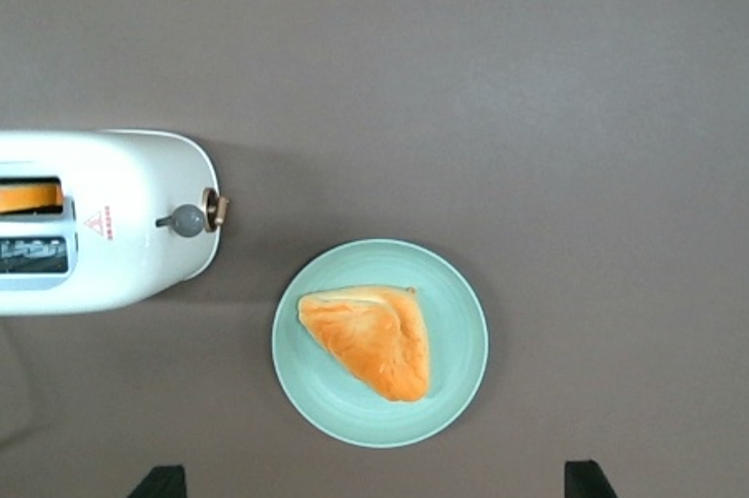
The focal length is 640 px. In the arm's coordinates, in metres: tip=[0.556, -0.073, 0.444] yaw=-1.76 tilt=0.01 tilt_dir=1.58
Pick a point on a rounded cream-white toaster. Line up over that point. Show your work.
Rounded cream-white toaster: at (133, 263)
Where the gripper would land: (418, 233)
Error right in the image ≈ -0.193 m
Error up in the image ≈ 0.004 m
Image right, in the arm's axes = (cos(yaw), sin(yaw)) = (cos(-1.76), sin(-1.76)) = (-0.188, -0.982)
Image up, in the arm's axes = (-sin(yaw), cos(yaw)) = (0.982, -0.188)
Move = error right × image right + error up × image up = -0.193 × (-0.188, -0.982) + 0.004 × (0.982, -0.188) = (0.040, 0.189) m
Target = tip + move = (0.556, -0.073) + (0.040, 0.189) = (0.596, 0.116) m
Distance to move = √(0.040² + 0.189²) = 0.193 m
Lined up already (within 0.02 m)? 0.193 ≥ 0.02, so no
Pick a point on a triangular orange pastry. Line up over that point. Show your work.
Triangular orange pastry: at (369, 341)
Where the gripper would land: (418, 233)
Error right in the image ≈ -0.043 m
Error up in the image ≈ -0.088 m
Image right, in the arm's axes = (cos(yaw), sin(yaw)) = (cos(-1.76), sin(-1.76)) = (-0.188, -0.982)
Image up, in the arm's axes = (-sin(yaw), cos(yaw)) = (0.982, -0.188)
Move = error right × image right + error up × image up = -0.043 × (-0.188, -0.982) + (-0.088) × (0.982, -0.188) = (-0.078, 0.059) m
Target = tip + move = (0.556, -0.073) + (-0.078, 0.059) = (0.478, -0.014) m
Distance to move = √((-0.078)² + 0.059²) = 0.098 m
Lined up already (within 0.02 m)? 0.098 ≥ 0.02, so no
